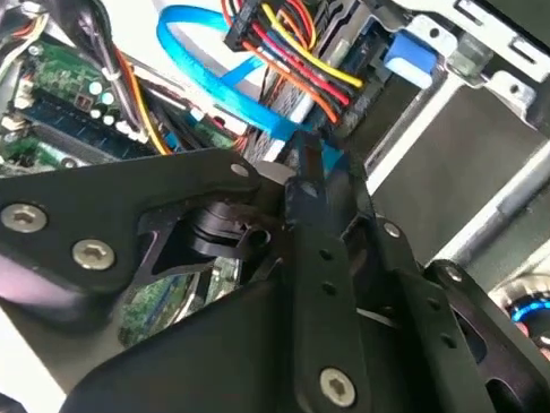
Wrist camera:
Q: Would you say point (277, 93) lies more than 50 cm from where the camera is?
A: no
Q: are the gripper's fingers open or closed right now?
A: they look closed, or very nearly so, with the tips close together.
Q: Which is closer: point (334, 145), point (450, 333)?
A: point (450, 333)
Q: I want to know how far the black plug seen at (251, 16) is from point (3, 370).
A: 12.4 cm
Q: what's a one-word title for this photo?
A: electronics
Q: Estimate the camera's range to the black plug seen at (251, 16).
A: 15.0 cm
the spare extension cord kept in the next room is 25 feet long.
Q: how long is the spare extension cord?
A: 25 feet
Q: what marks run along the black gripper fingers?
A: there are small round holes and silver screw heads along them.
